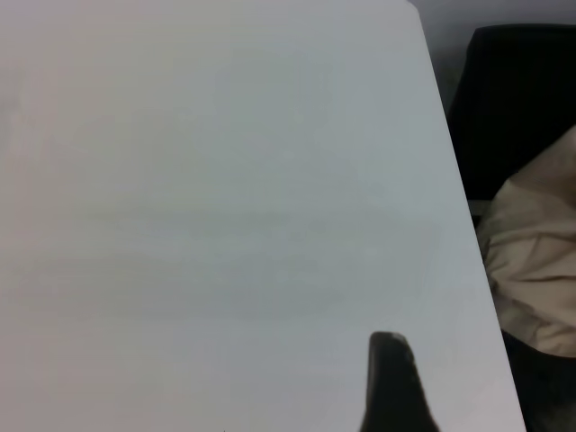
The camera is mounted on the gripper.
Out of the dark seat located at (513, 99) and the spot at (195, 373), the one further from the camera is the dark seat located at (513, 99).
Measured from the camera, the spot at (231, 171) is 56.5 cm away.
distance from the spot at (231, 171) to the dark seat located at (513, 99) is roughly 55.6 cm
